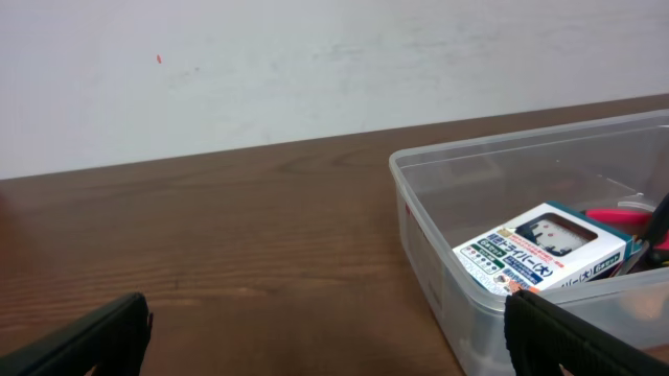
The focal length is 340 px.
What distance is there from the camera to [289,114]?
575mm

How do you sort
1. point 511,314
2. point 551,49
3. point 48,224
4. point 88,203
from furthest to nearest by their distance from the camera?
point 551,49 > point 88,203 > point 48,224 > point 511,314

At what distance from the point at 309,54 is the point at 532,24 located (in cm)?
35.4

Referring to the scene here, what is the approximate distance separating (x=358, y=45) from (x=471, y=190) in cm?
29.8

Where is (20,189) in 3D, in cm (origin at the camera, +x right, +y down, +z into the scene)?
(-52.5, 0.1, 55.6)

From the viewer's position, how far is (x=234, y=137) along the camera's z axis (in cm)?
59.4

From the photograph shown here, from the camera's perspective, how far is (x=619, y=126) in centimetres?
34.5

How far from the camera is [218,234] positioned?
0.403 m

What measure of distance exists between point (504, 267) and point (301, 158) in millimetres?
365

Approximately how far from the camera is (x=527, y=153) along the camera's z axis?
34.7 cm

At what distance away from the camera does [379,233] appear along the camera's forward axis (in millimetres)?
378

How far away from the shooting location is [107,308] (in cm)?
7.5

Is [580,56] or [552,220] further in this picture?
[580,56]

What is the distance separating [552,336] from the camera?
0.070 meters

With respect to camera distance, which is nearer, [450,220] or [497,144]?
[497,144]

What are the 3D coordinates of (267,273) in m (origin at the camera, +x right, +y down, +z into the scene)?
(-0.070, 0.085, 0.341)

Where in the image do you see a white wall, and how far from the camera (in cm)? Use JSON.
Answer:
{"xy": [261, 63], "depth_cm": 52.9}

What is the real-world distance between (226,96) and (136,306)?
52.4 centimetres
